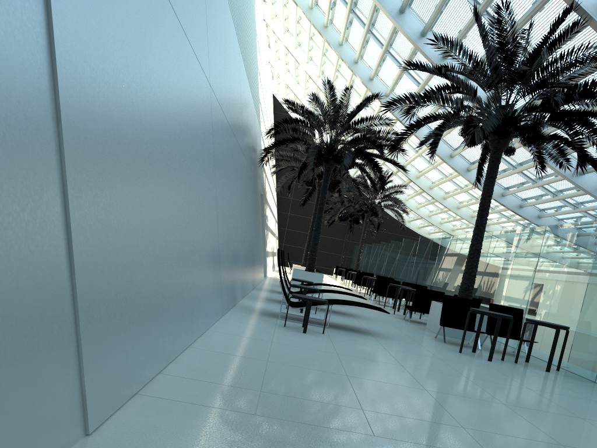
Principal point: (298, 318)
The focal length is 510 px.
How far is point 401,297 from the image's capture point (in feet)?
50.0

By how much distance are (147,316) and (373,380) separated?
96.3 inches

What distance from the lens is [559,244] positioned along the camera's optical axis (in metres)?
9.91

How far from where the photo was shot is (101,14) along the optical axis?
2978mm

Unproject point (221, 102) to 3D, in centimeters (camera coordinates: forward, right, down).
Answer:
(829, -126, -352)

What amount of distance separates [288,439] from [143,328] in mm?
1334

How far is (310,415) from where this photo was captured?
3.63m

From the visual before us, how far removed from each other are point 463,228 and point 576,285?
81.0ft

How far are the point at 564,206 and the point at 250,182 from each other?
557 inches

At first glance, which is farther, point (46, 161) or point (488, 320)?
point (488, 320)

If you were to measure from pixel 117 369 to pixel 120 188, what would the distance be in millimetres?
1145

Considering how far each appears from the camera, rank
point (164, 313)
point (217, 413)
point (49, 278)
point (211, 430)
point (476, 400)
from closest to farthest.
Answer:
point (49, 278)
point (211, 430)
point (217, 413)
point (164, 313)
point (476, 400)

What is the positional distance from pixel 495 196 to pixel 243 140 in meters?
14.2

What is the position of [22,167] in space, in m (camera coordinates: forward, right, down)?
(2.08, -1.13, -0.62)

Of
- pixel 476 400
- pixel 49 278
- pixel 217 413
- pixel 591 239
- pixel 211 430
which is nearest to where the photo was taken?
pixel 49 278

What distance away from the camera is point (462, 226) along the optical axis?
33.1 meters

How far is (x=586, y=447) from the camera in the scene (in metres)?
4.16

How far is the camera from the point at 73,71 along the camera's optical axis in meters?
2.56

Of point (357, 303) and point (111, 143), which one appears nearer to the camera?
point (111, 143)

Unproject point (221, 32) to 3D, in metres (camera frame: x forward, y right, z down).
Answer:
(8.71, -1.31, -4.90)

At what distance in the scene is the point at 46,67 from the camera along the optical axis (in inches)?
91.1

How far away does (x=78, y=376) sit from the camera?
2538 mm

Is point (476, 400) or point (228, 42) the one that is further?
point (228, 42)
